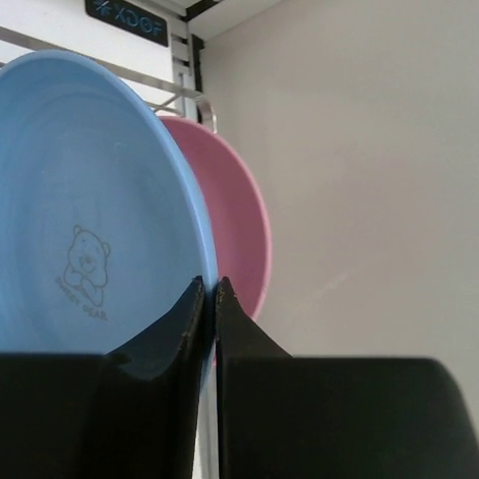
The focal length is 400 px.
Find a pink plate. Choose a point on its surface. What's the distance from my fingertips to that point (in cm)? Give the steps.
Where the fingertips would meet: pixel (211, 285), depth ~ 14.9 cm
Pink plate: pixel (243, 225), depth ~ 27.4 cm
Ahead = object depth - fingertip depth = 27.4 - 14.9 = 12.5 cm
Right of the fingertips ~ 1.7 cm
Down from the fingertips ~ -2.7 cm
Total distance = sqrt(ahead**2 + right**2 + down**2) = sqrt(12.5**2 + 1.7**2 + (-2.7)**2) = 12.9 cm
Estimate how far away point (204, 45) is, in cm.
56.2
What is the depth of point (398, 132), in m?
0.41
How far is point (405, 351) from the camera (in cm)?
41.8
